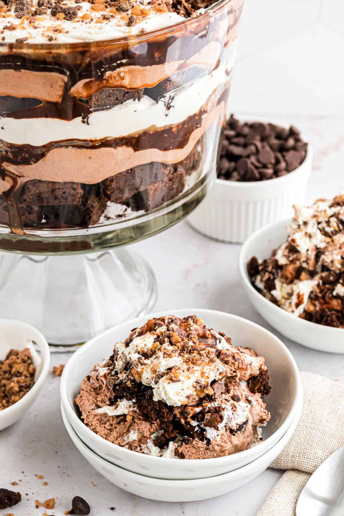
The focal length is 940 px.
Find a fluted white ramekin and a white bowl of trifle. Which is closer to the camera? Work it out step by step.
Fluted white ramekin: pixel (250, 204), depth ≈ 77.6 cm
White bowl of trifle: pixel (182, 394), depth ≈ 54.5 cm
Depths: 54.5 < 77.6
Closer to the camera: white bowl of trifle
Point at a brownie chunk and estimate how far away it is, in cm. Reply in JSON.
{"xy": [135, 180], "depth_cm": 58.6}
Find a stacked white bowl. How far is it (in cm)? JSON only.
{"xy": [188, 471], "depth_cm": 53.0}
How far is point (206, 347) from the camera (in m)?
0.569
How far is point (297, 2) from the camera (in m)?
0.906
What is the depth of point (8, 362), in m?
0.629
